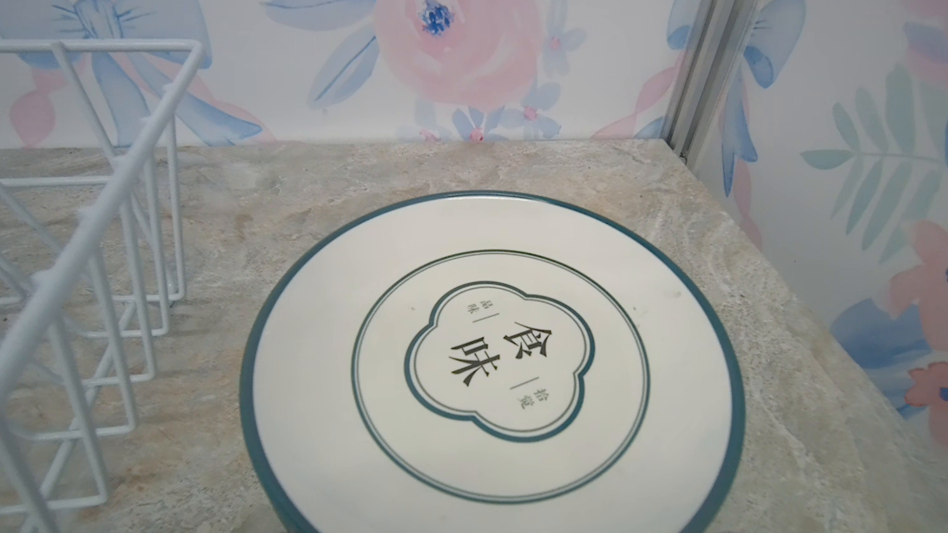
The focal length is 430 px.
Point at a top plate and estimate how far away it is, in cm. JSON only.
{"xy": [490, 395], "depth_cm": 18.1}
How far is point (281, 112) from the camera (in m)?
0.387
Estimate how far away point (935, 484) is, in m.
0.201
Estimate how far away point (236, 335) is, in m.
0.230
